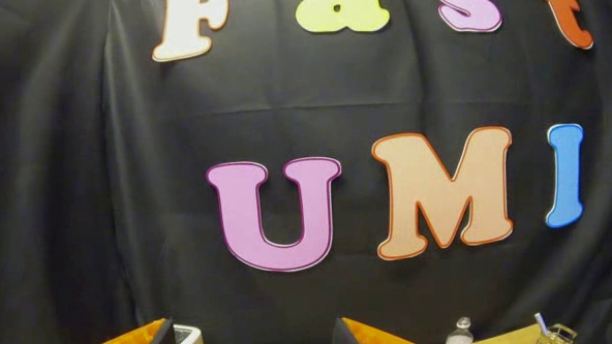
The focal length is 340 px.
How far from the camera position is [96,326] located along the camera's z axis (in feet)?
1.929

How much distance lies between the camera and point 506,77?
28.29 inches

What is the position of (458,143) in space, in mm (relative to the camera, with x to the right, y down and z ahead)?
(361, -76, 718)

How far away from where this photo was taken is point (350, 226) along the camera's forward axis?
0.726m

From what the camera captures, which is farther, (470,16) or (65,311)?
(470,16)

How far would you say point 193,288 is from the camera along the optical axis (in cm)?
75.2

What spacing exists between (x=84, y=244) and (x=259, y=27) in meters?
0.764

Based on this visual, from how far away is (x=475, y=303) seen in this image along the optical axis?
2.365 feet

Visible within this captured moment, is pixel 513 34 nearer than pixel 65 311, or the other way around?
pixel 65 311

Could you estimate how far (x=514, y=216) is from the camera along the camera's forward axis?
712mm

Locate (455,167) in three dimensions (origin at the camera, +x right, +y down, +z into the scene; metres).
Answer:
(0.350, -0.011, 0.717)

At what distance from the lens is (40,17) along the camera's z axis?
54.0 centimetres

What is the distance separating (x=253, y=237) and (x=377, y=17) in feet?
2.287

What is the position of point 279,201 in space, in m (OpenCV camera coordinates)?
(-0.059, 0.077, 0.745)

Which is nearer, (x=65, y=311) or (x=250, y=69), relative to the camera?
(x=65, y=311)

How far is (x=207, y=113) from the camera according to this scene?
774 millimetres

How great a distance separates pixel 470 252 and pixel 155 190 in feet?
2.652

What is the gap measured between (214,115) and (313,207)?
34.6 centimetres

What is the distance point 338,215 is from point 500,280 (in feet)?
1.624

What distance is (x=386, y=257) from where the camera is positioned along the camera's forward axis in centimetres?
71.7

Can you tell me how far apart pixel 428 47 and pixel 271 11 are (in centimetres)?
41.9
